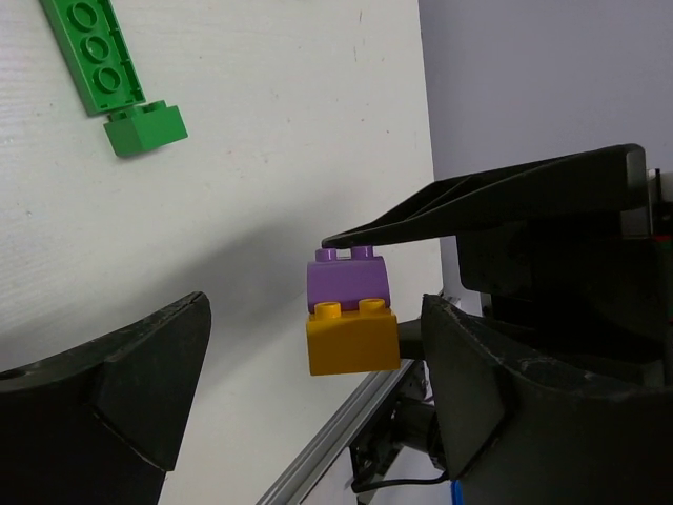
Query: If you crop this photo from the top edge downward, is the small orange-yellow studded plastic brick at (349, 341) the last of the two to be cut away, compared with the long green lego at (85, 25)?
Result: Yes.
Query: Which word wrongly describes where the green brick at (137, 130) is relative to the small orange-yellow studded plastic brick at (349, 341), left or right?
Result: Right.
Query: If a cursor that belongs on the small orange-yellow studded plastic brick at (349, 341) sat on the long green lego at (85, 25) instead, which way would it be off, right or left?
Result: Left.
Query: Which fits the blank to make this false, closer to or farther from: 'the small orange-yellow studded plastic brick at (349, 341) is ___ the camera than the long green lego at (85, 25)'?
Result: Farther from.
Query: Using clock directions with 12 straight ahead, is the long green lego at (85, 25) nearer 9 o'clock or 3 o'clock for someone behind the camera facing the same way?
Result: 9 o'clock.
